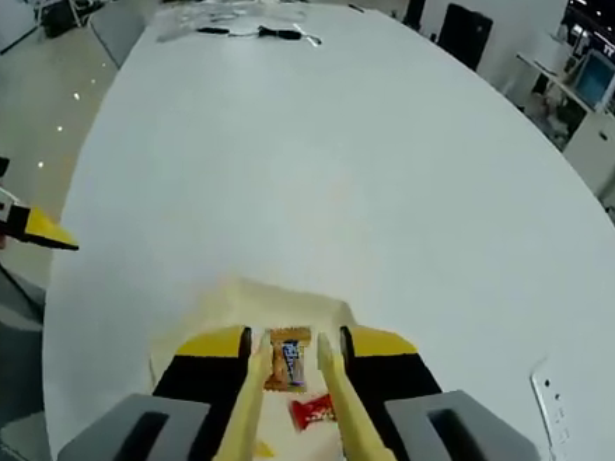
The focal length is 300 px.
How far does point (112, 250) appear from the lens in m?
0.32

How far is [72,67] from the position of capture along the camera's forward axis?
2.37 metres

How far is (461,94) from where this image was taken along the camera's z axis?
70.6 centimetres

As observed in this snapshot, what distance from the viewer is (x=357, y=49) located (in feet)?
2.61

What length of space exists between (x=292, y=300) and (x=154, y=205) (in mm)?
229

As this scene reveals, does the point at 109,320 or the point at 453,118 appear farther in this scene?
the point at 453,118

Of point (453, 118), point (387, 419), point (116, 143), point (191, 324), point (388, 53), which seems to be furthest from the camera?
point (388, 53)

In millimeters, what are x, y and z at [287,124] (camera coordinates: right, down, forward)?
(-35, -189, 501)

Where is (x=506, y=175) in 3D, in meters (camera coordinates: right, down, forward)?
(0.415, -0.101, 0.507)

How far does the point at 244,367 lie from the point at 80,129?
258.7cm

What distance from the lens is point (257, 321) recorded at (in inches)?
11.51

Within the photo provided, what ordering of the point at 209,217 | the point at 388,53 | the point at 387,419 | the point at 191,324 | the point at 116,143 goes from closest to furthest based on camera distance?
1. the point at 387,419
2. the point at 191,324
3. the point at 209,217
4. the point at 116,143
5. the point at 388,53

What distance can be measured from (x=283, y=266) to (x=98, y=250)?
24.1 centimetres

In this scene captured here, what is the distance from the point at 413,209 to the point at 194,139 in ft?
1.21

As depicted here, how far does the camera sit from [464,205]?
1.438 feet

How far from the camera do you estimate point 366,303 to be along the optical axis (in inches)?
12.80

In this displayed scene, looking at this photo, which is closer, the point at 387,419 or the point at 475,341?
the point at 387,419

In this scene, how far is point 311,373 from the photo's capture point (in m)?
0.27

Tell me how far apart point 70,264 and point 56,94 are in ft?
10.60

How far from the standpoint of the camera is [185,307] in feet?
0.97

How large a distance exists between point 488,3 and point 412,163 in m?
2.42

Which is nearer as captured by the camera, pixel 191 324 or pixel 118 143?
pixel 191 324

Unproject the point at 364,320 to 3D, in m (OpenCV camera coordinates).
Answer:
(0.063, 0.100, 0.313)
